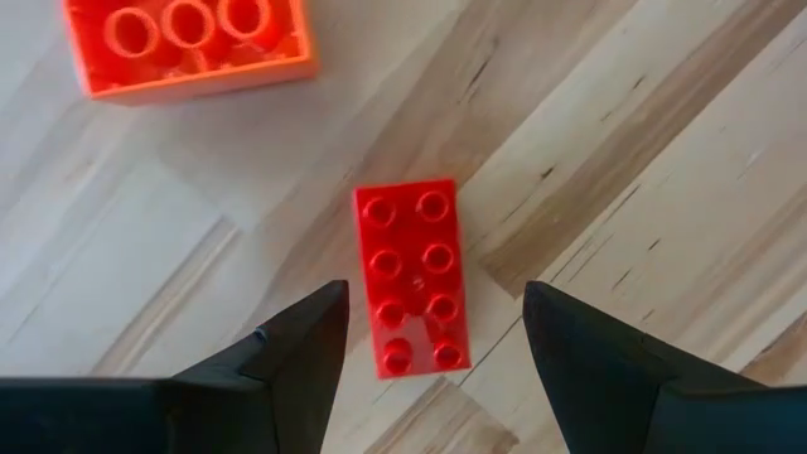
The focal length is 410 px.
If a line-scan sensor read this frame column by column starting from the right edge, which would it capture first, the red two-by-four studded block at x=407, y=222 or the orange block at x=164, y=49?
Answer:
The red two-by-four studded block.
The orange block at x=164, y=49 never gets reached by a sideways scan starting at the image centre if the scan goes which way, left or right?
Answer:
Right.
